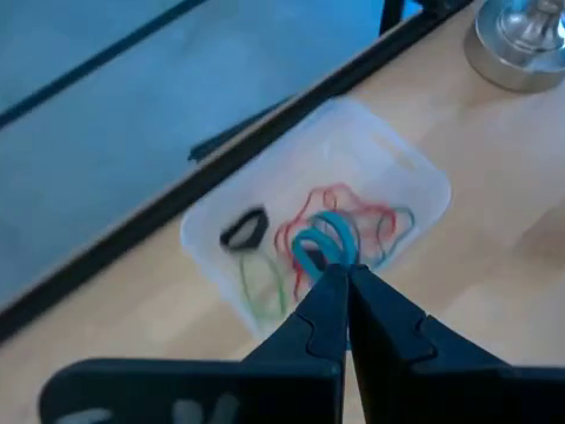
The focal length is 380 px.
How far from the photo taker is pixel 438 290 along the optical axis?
1.142ft

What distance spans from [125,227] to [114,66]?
4.702 feet

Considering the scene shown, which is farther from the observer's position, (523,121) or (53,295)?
(523,121)

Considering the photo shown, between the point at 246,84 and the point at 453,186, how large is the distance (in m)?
1.243

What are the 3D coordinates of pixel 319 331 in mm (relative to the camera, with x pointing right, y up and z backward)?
(7, -21, -66)

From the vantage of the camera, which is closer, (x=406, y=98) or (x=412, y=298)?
(x=412, y=298)

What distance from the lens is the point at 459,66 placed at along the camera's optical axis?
1.437ft

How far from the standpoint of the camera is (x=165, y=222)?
393mm

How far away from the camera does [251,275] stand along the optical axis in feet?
1.201

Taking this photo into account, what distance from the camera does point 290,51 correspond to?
1.533m

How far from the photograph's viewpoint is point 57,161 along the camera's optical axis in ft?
4.673

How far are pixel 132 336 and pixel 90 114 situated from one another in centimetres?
137.4

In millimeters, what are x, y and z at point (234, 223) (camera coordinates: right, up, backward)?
(-46, -11, -372)

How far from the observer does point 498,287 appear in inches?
13.57

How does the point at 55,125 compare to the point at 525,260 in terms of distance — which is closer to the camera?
the point at 525,260

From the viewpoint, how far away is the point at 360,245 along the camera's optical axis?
36.7cm

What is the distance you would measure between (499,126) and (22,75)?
1821 mm
